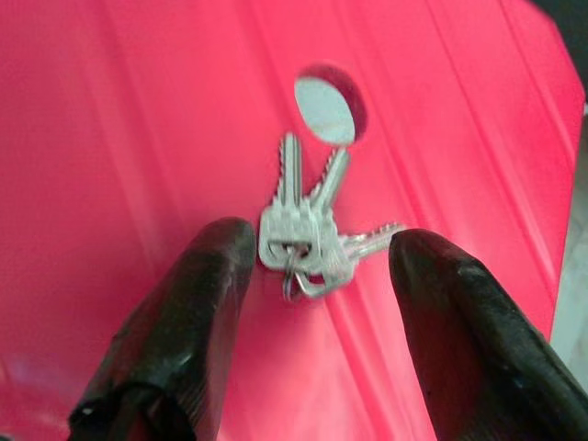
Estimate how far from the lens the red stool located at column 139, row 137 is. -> The distance between the lens and the red stool located at column 139, row 137 is 10.8 cm.
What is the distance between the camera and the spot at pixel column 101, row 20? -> The distance from the camera to the spot at pixel column 101, row 20 is 11.1 cm.
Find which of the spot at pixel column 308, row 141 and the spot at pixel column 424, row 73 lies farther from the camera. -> Of the spot at pixel column 308, row 141 and the spot at pixel column 424, row 73, the one sitting further away is the spot at pixel column 424, row 73.
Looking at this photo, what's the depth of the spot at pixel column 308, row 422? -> Relative to the camera, the spot at pixel column 308, row 422 sits at a depth of 10.6 cm.
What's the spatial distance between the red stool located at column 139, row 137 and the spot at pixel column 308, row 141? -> distance from the red stool located at column 139, row 137 to the spot at pixel column 308, row 141 is roughly 5.5 cm
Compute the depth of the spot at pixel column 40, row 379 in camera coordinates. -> The range from the camera to the spot at pixel column 40, row 379 is 8.4 cm.
